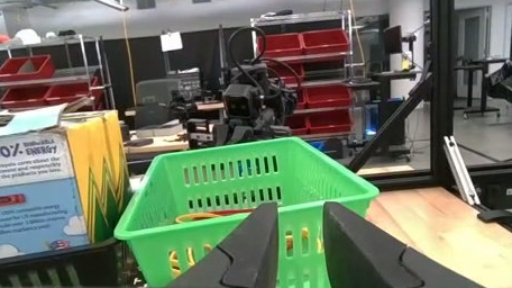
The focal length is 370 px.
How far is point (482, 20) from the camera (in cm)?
495.3
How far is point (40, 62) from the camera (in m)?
4.30
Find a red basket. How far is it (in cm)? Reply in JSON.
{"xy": [325, 97], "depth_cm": 403.9}
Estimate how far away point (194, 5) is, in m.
4.79
